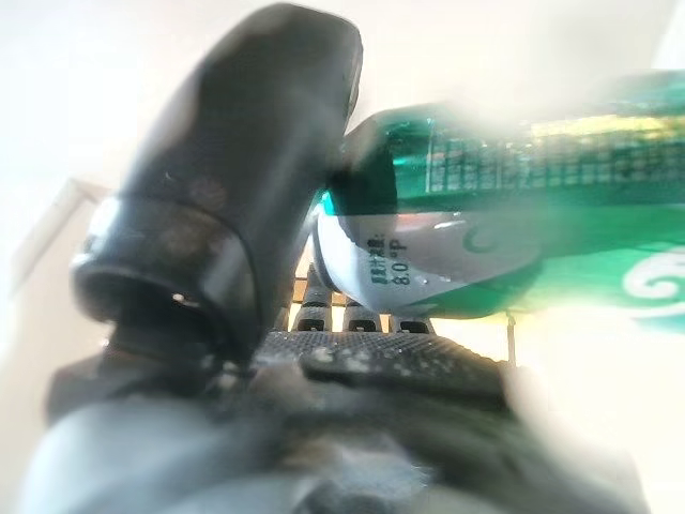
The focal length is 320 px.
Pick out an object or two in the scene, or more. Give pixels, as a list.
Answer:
- can (514, 237)

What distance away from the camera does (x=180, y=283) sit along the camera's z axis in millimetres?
50

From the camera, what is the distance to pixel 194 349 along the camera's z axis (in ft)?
0.188
